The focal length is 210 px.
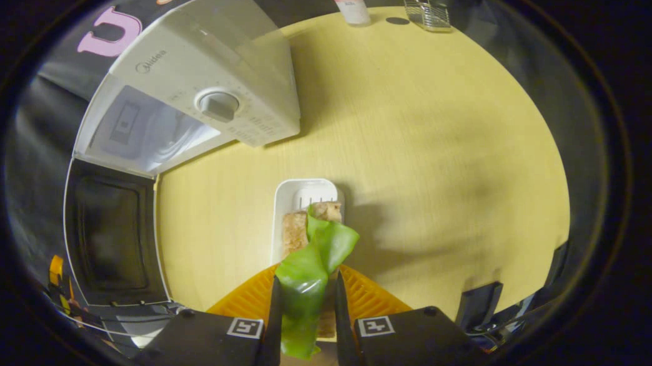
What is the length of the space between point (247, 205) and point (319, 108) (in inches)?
8.01

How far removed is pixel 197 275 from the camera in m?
0.295

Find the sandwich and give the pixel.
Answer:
(308,249)

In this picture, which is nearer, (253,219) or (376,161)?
(376,161)

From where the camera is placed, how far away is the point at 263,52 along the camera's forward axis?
189 millimetres

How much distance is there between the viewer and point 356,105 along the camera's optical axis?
0.277m

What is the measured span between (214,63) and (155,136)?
1.310 ft

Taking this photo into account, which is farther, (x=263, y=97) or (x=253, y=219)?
(x=253, y=219)

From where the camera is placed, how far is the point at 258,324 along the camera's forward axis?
2.24 inches

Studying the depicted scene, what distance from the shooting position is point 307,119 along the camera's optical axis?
0.295 metres

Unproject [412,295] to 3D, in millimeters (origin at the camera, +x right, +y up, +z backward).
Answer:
(114, -158, -199)

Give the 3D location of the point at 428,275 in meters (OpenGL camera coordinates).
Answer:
(0.131, -0.128, -0.200)

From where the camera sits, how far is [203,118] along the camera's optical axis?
7.48 inches

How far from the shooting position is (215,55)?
0.366ft

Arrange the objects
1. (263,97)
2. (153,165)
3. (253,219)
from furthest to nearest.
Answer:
(153,165) → (253,219) → (263,97)

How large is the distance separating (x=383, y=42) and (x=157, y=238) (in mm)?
723

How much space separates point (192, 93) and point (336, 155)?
7.80 inches

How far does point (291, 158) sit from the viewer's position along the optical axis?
288 mm
